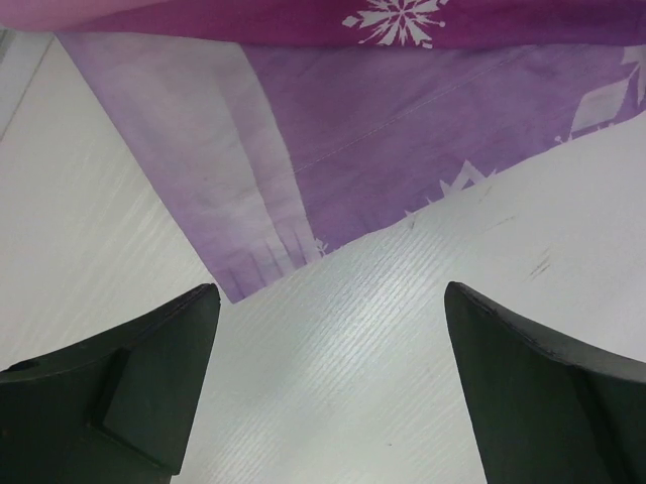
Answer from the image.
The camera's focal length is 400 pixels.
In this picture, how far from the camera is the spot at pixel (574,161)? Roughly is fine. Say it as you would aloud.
one hundred ninety-two millimetres
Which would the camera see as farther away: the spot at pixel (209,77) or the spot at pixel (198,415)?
the spot at pixel (198,415)
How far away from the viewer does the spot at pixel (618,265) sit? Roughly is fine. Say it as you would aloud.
two hundred twelve millimetres
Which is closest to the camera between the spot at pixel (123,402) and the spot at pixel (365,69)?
the spot at pixel (123,402)
